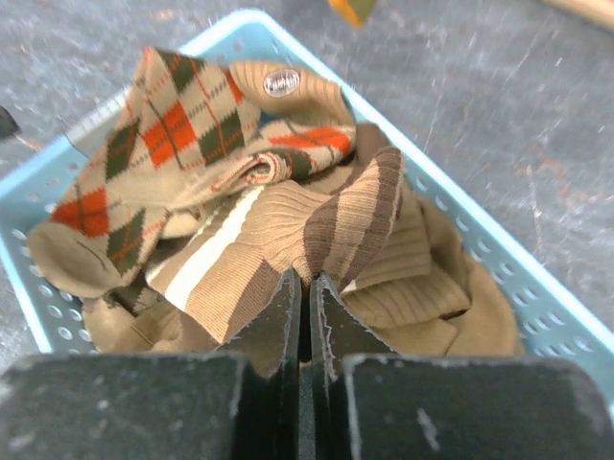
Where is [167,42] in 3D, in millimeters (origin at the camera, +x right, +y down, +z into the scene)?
(-129, -173, 382)

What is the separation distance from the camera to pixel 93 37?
0.401 metres

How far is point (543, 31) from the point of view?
0.318 meters

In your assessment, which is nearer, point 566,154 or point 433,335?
point 433,335

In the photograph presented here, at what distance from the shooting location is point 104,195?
27.4cm

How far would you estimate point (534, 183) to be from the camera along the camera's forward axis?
279mm

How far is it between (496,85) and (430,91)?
4.9 centimetres

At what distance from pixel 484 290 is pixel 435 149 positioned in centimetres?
12.5

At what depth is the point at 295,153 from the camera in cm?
20.0

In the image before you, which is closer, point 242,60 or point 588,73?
point 242,60

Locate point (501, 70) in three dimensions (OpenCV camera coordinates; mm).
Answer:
(148, -122, 313)

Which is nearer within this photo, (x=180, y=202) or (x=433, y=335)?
(x=433, y=335)

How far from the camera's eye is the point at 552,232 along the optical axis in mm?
266

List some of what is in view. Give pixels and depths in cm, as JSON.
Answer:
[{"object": "grey mottled floor", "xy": [559, 125], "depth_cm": 29.0}, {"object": "basket", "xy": [530, 287], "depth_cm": 19.2}, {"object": "striped sock", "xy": [339, 216], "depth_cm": 14.8}, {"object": "argyle sock", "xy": [185, 134], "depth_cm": 27.8}]

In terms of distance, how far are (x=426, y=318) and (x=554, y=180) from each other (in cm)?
14.2

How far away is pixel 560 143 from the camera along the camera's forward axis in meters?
0.286

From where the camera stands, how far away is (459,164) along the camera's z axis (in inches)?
11.54

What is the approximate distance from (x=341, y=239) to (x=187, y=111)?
17.2 cm
